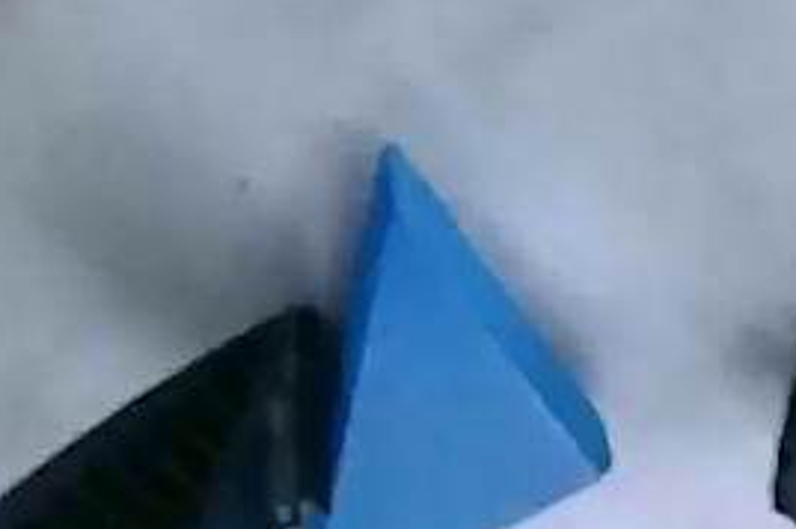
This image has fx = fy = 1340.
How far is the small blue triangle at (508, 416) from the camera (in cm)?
11.8
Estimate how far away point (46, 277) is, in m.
0.116
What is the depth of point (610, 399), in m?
0.120
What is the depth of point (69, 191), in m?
0.112
